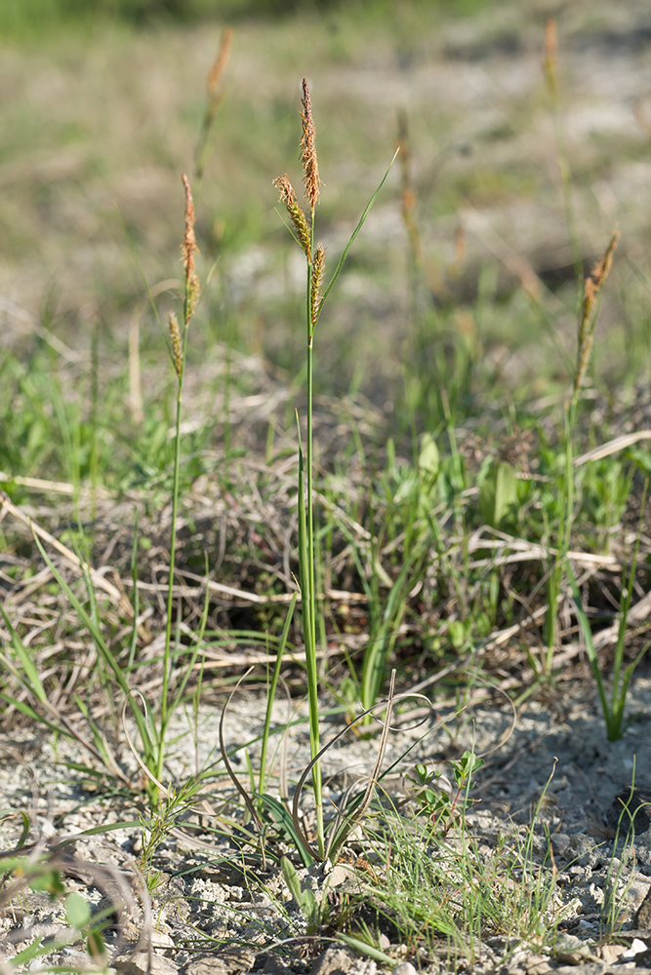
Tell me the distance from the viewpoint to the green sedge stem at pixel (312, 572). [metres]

0.485 m

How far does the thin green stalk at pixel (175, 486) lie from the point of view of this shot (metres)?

0.486 m

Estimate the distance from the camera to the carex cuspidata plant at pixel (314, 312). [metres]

0.430 m

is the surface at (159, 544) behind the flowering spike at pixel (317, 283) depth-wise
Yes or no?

yes

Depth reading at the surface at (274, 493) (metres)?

0.710 m

